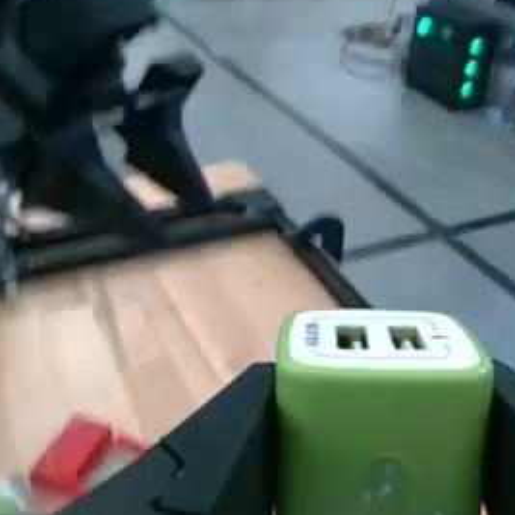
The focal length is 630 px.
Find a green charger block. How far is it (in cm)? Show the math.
Location: (382, 431)
Edges: (278, 471), (481, 471)
Size in the image = 481 − 278 = 203 px
True size ≈ 2.9 cm
Depth = focal length × true size ÷ size in the image = 630 × 2.9 ÷ 203 = 9.0 cm
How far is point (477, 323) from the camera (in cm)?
205.1
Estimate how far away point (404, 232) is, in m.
2.475
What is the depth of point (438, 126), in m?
3.354
